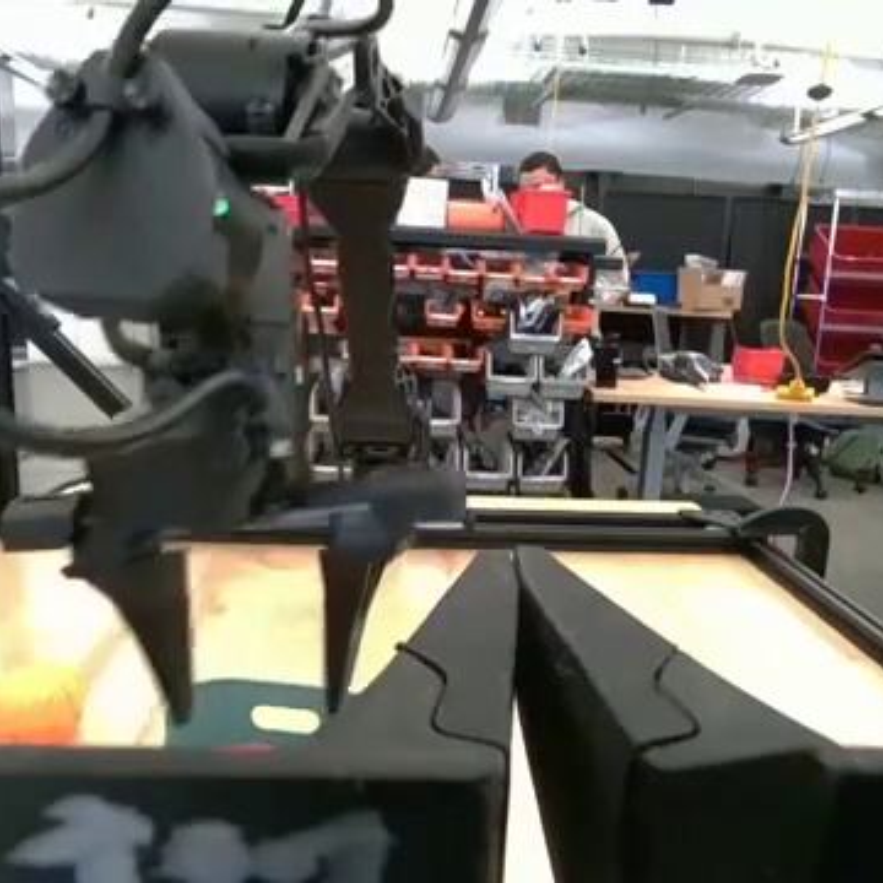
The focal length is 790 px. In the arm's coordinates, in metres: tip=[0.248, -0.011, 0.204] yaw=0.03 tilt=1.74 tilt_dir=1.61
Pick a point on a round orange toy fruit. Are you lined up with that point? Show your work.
Round orange toy fruit: pixel (30, 712)
Where the gripper would land if it went straight down: below the image
Error right in the image ≈ -0.214 m
Error up in the image ≈ 0.278 m
Image right, in the arm's axes = (cos(yaw), sin(yaw)) = (cos(0.03), sin(0.03)) = (1.000, 0.030)
Image up, in the arm's axes = (-sin(yaw), cos(yaw)) = (-0.030, 1.000)
Move = error right × image right + error up × image up = -0.214 × (1.000, 0.030) + 0.278 × (-0.030, 1.000) = (-0.222, 0.272) m
Goal = tip + move = (0.248, -0.011) + (-0.222, 0.272) = (0.026, 0.261) m
Length of the move = √((-0.222)² + 0.272²) = 0.351 m
Lined up (within 0.02 m)? 0.351 ≥ 0.02, so no
